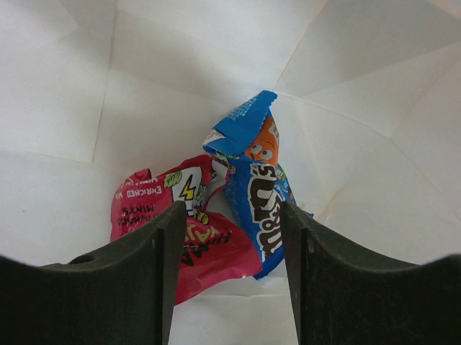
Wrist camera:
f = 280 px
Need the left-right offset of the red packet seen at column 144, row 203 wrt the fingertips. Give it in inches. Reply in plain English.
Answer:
Seen from the wrist camera, the red packet seen at column 144, row 203 is offset from the fingertips by 2.1 in to the left.
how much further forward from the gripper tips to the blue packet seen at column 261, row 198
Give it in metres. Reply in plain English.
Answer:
Counting only the direction the gripper points, the blue packet seen at column 261, row 198 is ahead of the jaw tips by 0.020 m.
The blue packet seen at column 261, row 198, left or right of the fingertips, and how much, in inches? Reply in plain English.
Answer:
Measured left/right from the fingertips, the blue packet seen at column 261, row 198 sits 0.7 in to the right.
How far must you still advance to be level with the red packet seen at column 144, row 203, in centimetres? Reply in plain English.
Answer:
The approach-axis offset between the TCP and the red packet seen at column 144, row 203 is 1.1 cm.
